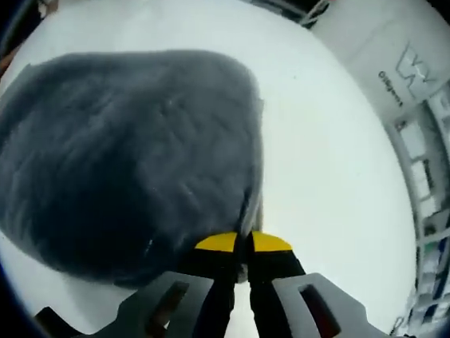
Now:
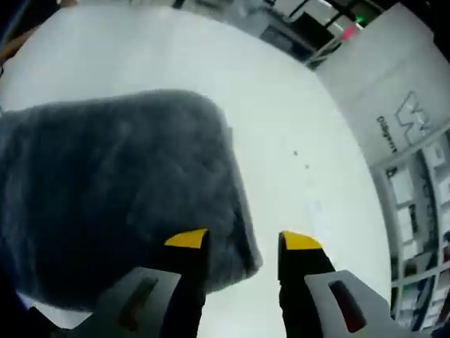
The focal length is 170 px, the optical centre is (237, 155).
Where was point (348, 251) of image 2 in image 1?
[372, 181]
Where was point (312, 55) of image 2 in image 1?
[303, 18]
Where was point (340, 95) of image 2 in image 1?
[338, 53]
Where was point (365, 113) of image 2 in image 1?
[365, 68]
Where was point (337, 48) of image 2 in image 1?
[326, 9]
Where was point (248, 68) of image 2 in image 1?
[239, 22]
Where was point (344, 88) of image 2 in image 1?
[341, 46]
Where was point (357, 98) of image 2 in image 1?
[355, 55]
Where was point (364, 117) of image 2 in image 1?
[365, 72]
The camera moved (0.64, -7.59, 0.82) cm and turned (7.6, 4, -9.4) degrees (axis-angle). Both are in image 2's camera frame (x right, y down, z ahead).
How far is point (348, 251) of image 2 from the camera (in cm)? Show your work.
In image 1: (372, 181)
Lens distortion: too large to triangulate
Depth by eye ≈ 27.0 cm
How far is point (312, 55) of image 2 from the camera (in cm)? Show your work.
In image 1: (303, 18)
Lens distortion: too large to triangulate
Depth by eye ≈ 198.9 cm
